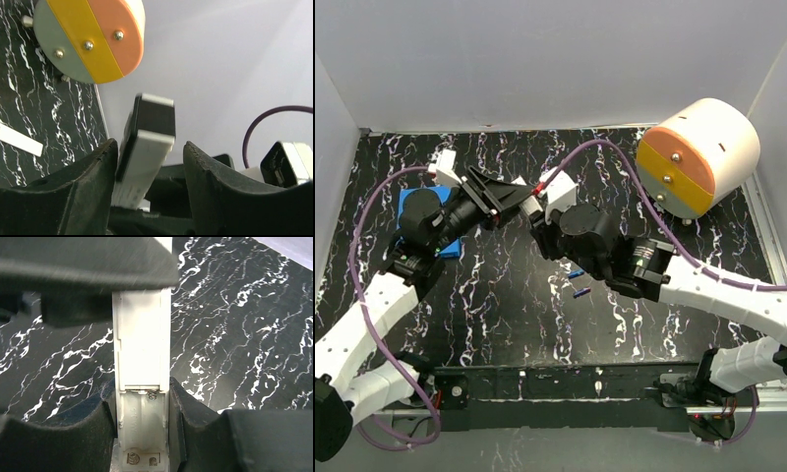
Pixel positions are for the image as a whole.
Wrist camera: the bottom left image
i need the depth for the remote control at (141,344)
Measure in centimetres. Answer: 10.7cm.
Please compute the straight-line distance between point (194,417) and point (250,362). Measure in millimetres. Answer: 397mm.
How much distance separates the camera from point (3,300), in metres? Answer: 0.096m.
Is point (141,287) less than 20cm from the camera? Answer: Yes.
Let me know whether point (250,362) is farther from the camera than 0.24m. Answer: Yes.
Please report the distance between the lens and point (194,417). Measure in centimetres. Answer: 7.4cm.
